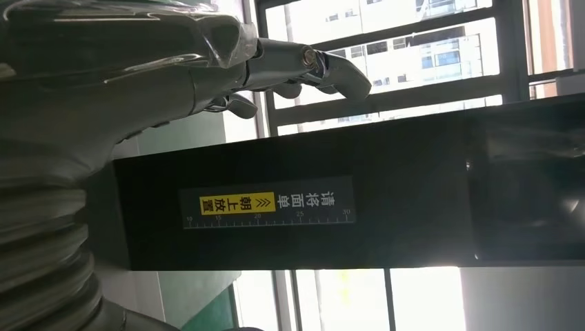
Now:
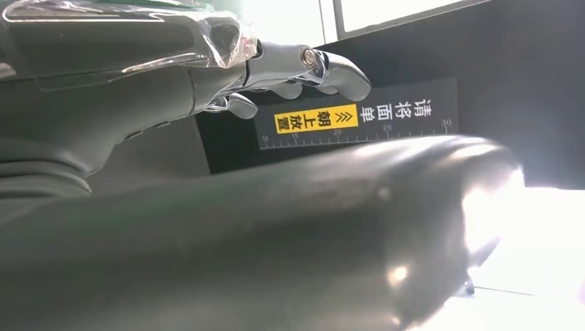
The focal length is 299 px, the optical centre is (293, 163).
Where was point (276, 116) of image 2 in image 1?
[201, 198]
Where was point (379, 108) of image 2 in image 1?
[293, 197]
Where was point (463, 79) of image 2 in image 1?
[356, 178]
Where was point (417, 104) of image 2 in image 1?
[323, 195]
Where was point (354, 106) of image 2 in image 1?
[272, 194]
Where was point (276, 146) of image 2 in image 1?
[200, 226]
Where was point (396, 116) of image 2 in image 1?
[307, 204]
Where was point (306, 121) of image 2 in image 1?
[229, 204]
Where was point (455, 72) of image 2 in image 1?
[350, 172]
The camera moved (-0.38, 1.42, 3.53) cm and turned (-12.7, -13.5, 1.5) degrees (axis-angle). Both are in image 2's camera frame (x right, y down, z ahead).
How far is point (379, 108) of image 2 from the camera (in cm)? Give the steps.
In image 1: (293, 197)
Lens distortion: small
Without the rotation = (293, 197) rotated by (12.7, 13.5, -1.5) degrees = (365, 129)
Shift in y = 129 - 108 = 21 px
Pixels from centre = 129 - 163 = -34 px
Depth = (focal length * move down - pixels from centre * move ahead) / shift = (299 * 1.42 - (-34) * 3.53) / 21 = (424.58 - (-120.02)) / 21 = 544.6 / 21 = 25.9 cm
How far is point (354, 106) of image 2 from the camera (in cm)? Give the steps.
In image 1: (272, 194)
Lens distortion: small
Without the rotation = (272, 194) rotated by (12.7, 13.5, -1.5) degrees = (343, 127)
Shift in y = 127 - 106 = 21 px
Pixels from centre = 127 - 163 = -36 px
Depth = (focal length * move down - pixels from centre * move ahead) / shift = (299 * 1.42 - (-36) * 3.53) / 21 = (424.58 - (-127.08)) / 21 = 551.66 / 21 = 26.3 cm
